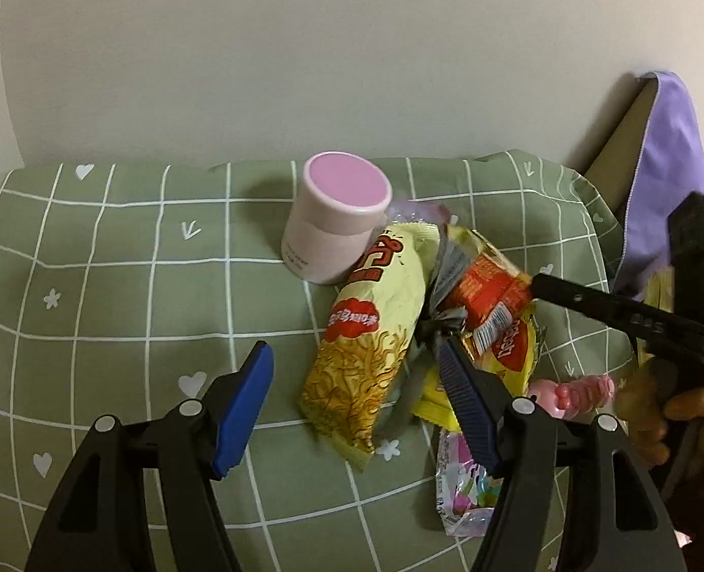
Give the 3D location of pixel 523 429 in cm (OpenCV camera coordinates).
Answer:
(3.9, 3.3, 5.9)

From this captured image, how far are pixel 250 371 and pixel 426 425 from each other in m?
0.113

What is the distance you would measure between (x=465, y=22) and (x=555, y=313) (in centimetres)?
25.8

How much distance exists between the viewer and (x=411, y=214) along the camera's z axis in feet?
0.777

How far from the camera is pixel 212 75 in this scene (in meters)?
0.152

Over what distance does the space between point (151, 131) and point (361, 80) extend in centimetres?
15.4

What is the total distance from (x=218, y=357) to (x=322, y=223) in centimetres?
8.7

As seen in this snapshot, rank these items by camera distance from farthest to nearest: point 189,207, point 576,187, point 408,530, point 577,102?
1. point 576,187
2. point 577,102
3. point 189,207
4. point 408,530

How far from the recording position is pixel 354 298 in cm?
15.9

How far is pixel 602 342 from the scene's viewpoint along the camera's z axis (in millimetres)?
237

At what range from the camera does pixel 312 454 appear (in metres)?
0.137

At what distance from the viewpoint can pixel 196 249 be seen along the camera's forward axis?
173mm

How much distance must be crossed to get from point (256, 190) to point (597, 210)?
1.288 ft

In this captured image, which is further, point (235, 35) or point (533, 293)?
point (533, 293)

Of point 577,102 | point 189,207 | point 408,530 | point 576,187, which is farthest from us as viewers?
point 576,187

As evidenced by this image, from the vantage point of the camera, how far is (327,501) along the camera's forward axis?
4.95 inches

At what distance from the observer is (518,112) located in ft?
0.765

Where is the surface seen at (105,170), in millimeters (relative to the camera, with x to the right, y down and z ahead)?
(-178, -81, 161)

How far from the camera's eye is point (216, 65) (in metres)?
0.147

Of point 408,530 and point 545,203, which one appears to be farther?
point 545,203

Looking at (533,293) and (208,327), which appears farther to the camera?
(533,293)

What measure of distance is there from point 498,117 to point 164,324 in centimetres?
30.7

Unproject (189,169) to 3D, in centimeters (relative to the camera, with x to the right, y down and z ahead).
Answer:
(-11.6, -8.2, 19.1)
